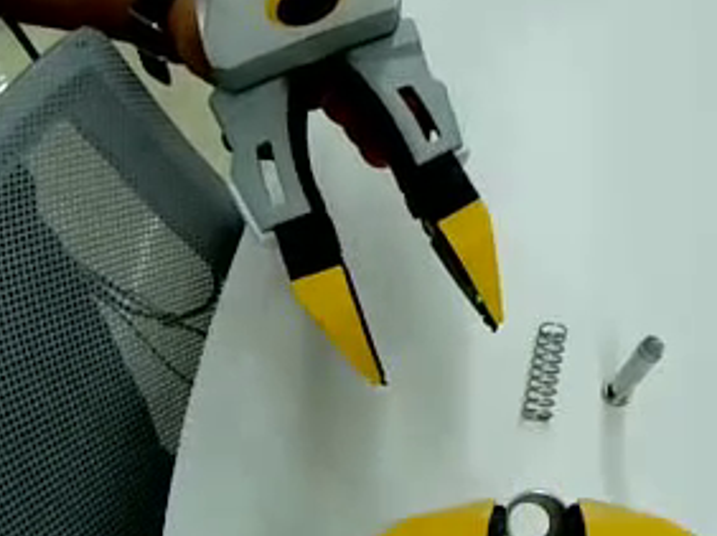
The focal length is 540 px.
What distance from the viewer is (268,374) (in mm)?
288

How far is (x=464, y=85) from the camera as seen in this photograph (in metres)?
0.397

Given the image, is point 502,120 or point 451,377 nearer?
point 451,377

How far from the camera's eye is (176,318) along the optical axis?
0.323 metres

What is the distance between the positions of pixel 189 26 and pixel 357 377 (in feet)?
0.628

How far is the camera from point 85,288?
0.884 feet

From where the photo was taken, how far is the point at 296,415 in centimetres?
27.3

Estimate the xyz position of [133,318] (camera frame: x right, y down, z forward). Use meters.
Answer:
(-0.134, 0.029, 0.295)

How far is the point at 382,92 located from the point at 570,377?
0.561 ft

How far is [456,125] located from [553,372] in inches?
5.43

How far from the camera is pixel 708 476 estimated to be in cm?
21.5

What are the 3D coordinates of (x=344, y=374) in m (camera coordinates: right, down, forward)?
(-0.009, 0.056, 0.281)

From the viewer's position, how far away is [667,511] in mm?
211

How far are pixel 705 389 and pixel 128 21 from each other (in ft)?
1.232

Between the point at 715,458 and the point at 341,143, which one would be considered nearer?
the point at 715,458

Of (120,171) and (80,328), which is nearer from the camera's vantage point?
(80,328)

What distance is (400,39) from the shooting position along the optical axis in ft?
0.689

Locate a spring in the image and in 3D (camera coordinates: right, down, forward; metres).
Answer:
(545, 374), at (0.094, 0.056, 0.259)
